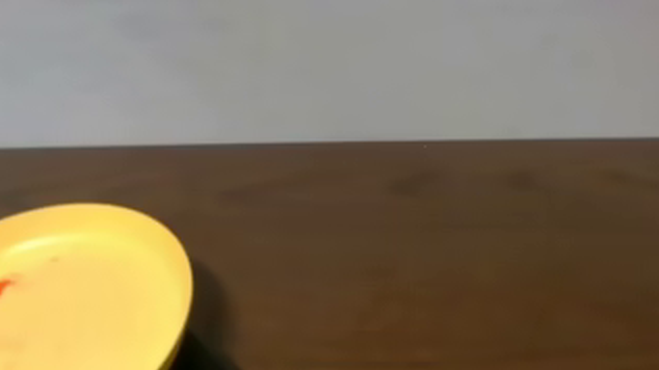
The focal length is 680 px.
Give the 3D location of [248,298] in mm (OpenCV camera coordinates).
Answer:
(-51, 71, 416)

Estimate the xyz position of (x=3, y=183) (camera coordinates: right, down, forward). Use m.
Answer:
(-0.288, -0.001, 0.585)

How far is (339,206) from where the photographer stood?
1.703 ft

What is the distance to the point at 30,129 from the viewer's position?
624mm

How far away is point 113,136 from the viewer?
62.3cm

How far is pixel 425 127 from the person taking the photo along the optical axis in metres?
0.608

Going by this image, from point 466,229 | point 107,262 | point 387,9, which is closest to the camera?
point 107,262

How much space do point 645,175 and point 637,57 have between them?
105 mm

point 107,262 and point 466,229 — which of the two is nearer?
point 107,262

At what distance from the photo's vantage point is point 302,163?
0.596 m

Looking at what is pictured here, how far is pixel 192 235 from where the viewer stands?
49.1 cm

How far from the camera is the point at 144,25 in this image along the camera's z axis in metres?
0.577

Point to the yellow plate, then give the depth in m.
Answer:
(19, 331), 0.349 m

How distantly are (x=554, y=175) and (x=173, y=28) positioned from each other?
33.7 centimetres

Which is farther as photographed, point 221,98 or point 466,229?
point 221,98

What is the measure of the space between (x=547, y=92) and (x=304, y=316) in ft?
1.054

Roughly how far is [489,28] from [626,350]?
0.996 ft

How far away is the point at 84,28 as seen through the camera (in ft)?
1.904
